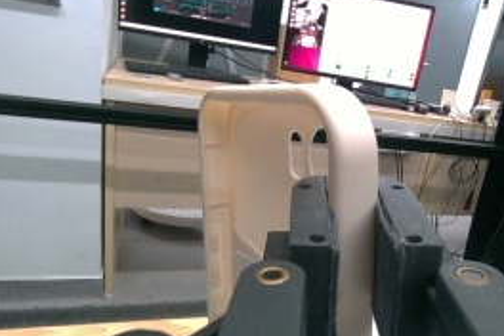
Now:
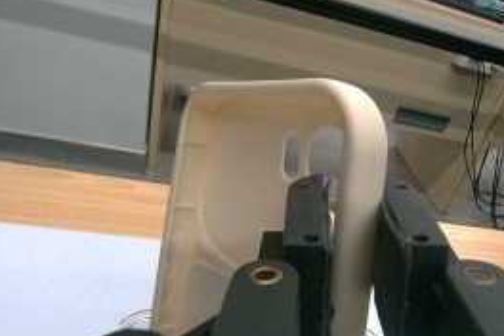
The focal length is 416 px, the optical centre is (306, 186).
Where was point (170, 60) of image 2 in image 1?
[118, 187]
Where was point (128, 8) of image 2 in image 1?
[76, 149]
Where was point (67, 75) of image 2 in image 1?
[19, 217]
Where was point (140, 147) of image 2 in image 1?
[96, 272]
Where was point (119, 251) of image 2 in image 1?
out of view
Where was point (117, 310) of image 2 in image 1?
out of view
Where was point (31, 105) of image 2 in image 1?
out of view
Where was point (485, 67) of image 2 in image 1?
[401, 148]
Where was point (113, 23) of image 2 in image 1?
[61, 164]
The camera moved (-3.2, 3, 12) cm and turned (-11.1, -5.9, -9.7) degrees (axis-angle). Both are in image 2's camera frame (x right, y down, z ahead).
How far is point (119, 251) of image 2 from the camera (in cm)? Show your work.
In image 1: out of view, so can't triangulate
Depth ≈ 27.0 cm
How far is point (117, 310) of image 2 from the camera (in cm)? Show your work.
In image 1: out of view, so can't triangulate
Depth ≈ 23.4 cm
